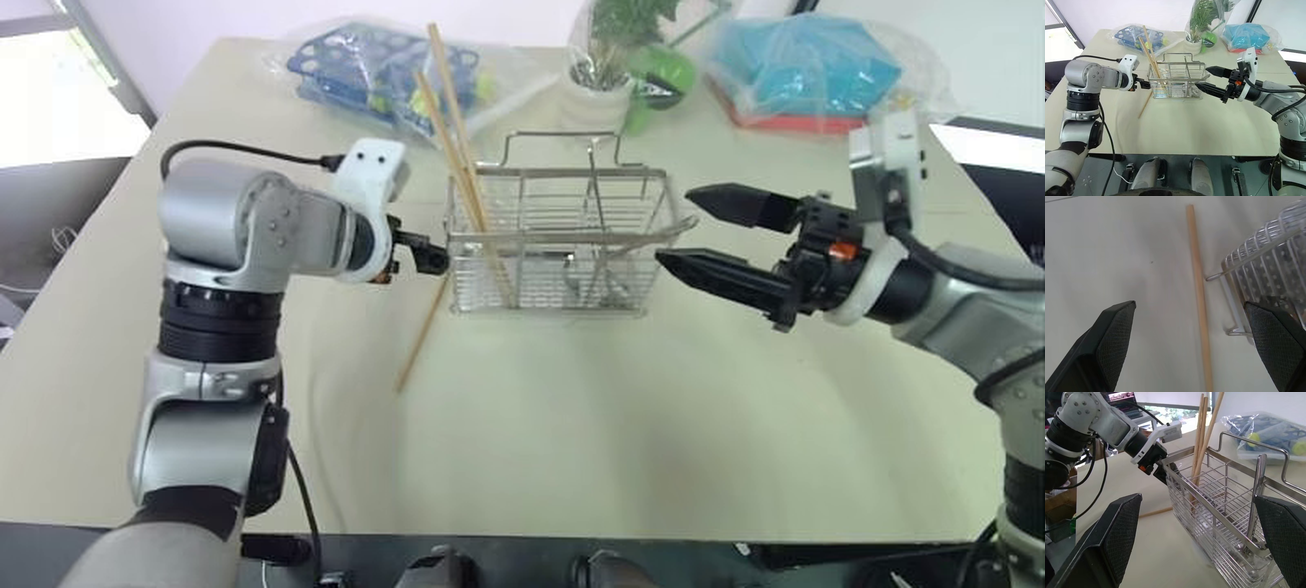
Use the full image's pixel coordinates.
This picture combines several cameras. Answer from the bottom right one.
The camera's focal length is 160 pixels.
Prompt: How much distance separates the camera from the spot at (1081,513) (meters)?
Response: 0.408 m.

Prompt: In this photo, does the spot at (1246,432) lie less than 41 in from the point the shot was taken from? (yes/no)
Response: Yes.

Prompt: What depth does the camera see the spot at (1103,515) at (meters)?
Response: 0.069 m.

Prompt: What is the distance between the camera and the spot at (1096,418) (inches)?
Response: 9.8 in.

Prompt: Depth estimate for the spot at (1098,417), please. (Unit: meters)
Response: 0.250 m.

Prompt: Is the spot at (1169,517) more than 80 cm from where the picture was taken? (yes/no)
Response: No.

